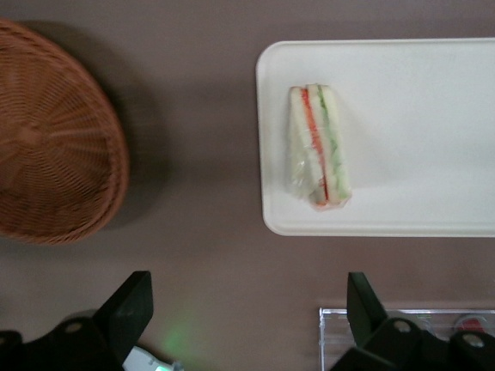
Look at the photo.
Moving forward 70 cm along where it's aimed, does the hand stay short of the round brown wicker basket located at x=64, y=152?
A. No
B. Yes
A
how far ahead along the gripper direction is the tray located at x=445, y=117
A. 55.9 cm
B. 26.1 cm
B
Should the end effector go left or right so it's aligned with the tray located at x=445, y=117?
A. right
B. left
A
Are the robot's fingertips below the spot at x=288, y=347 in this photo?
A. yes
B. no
B
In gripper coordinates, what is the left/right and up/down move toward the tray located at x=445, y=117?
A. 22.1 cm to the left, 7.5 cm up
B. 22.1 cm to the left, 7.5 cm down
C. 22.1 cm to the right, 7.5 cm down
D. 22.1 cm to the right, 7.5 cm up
D
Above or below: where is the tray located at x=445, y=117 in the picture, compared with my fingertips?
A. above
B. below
A
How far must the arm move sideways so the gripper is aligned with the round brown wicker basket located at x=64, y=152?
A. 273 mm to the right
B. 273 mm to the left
B
